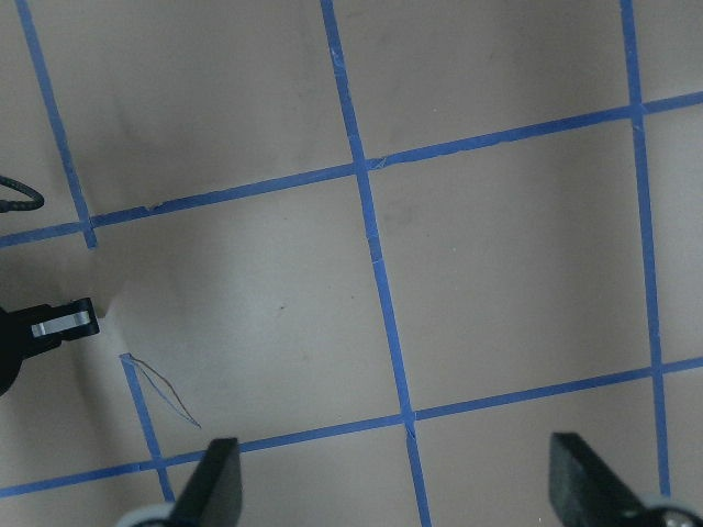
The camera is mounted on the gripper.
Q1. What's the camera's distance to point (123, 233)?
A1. 17.7 in

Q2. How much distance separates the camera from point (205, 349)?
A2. 18.6 in

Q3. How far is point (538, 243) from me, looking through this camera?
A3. 17.9 in

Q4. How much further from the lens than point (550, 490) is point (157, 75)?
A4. 10.9 in

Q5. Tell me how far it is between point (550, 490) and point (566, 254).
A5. 13.6 in

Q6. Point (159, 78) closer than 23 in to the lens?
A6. yes

